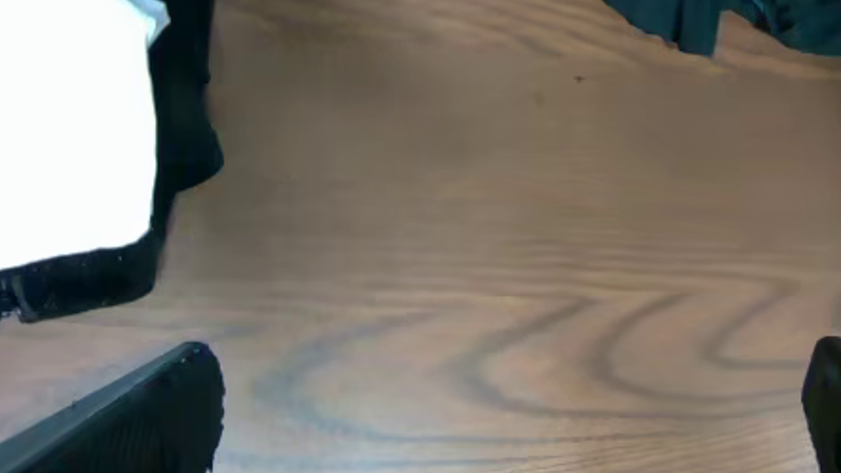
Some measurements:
<question>In the gripper's own coordinates, how far up or down is the white garment seen at <23, 27> from its approach axis? [centimeters] Return JSON. Use signs: + is down.</question>
<answer>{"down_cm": -1.0}</answer>
<question>how far left-right is the white garment seen at <23, 27> relative to the hand
[centimeters] Return JSON. Positive means right.</question>
<answer>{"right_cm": -19.0}</answer>
<question>Along the approach direction, how far is the white garment seen at <23, 27> past the fingertips? [centimeters] Return JSON.</question>
<answer>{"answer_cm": 16.9}</answer>
